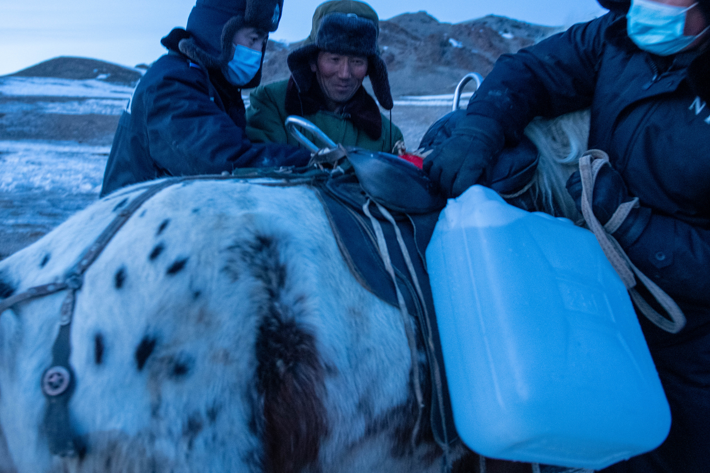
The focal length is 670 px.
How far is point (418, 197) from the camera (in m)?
1.240
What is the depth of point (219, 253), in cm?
98.1
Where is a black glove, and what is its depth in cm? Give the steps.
Location: (465, 154)
Edge pixels: (438, 186), (495, 121)
Size in the image = sqrt((495 - 438)^2 + (186 - 121)^2) = 86 px
Physical size: about 16.3 cm
Distance from the camera = focal length * physical size / size in the image = 670 * 16.3 / 86 = 127.0 cm
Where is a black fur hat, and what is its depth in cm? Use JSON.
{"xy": [226, 18], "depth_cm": 177.6}
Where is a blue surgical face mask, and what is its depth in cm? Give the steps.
Location: (657, 26)
Edge pixels: (629, 10), (689, 43)
Size in the image = sqrt((689 - 629)^2 + (43 - 10)^2) = 68 px
Physical size: about 12.2 cm
Distance from the camera = focal length * physical size / size in the image = 670 * 12.2 / 68 = 120.2 cm
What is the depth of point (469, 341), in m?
1.030
